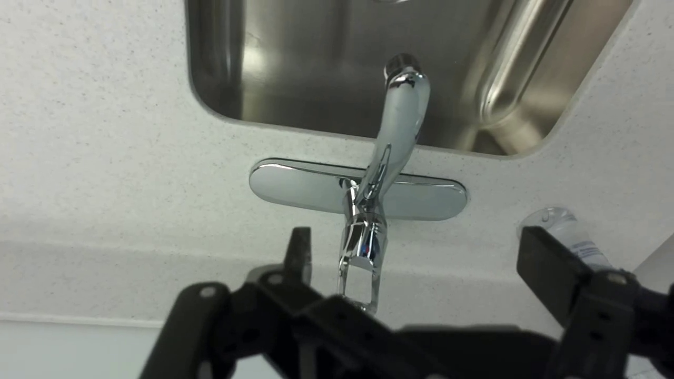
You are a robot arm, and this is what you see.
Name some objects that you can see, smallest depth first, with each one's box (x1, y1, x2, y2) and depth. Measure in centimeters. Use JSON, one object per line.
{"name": "chrome faucet", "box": [338, 54, 430, 314], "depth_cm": 36.5}
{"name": "clear plastic bottle", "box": [518, 207, 612, 271], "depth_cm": 49.3}
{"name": "stainless steel sink", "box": [186, 0, 631, 155], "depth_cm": 50.7}

